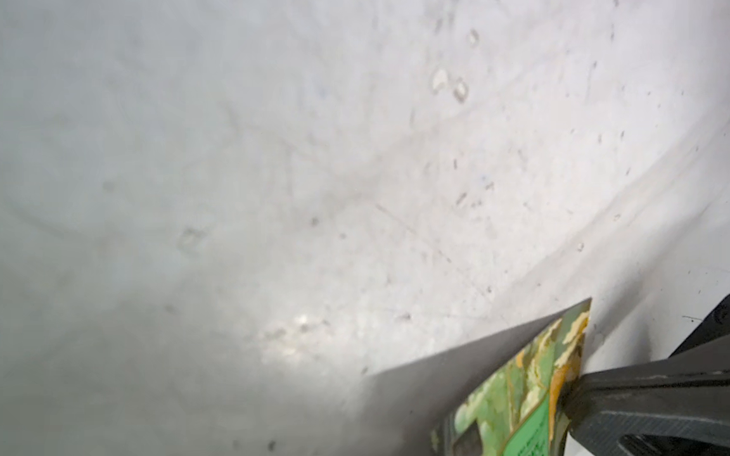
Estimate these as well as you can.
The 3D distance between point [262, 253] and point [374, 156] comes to 2.0 cm.
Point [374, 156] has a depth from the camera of 6.4 cm.
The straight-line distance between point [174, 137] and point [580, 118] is 7.8 cm.
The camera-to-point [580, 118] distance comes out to 8.9 cm.
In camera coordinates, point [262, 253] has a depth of 5.8 cm.
